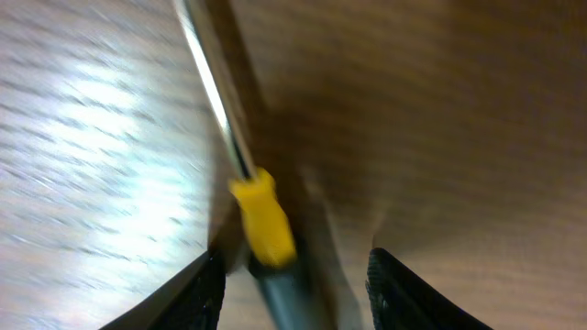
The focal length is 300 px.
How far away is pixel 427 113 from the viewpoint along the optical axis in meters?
0.08

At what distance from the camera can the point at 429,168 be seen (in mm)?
86

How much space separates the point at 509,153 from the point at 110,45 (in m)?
0.11

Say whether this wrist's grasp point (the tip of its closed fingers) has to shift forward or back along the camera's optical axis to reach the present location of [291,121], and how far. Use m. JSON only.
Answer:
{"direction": "back", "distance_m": 0.017}

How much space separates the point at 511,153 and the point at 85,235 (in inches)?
5.06

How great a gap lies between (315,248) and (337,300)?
0.03 meters

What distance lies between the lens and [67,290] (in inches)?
3.89

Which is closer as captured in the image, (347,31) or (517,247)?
(347,31)

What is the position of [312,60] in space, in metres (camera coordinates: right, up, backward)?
(0.005, 0.025, -0.071)

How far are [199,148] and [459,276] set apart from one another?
10.0 cm

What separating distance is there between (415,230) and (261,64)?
7.0 centimetres

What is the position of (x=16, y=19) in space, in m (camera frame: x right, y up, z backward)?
(-0.059, 0.031, -0.063)

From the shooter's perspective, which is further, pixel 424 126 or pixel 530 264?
pixel 530 264

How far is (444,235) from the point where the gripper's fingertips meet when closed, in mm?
52

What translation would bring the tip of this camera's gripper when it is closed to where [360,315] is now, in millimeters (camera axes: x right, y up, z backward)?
(27, -23, -19)

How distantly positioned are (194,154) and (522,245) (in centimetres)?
11.3

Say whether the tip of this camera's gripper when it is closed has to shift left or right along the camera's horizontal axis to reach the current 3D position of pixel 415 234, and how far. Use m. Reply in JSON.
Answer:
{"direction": "right", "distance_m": 0.041}

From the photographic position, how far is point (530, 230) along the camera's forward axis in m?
0.10

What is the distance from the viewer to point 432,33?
0.229 feet

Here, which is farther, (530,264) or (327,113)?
(530,264)

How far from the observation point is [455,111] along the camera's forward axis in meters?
0.08

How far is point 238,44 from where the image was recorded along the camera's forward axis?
0.224ft

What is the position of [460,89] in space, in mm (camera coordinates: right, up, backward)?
(44, 19, -76)

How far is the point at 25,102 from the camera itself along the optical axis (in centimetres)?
7.1

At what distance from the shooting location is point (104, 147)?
0.08m
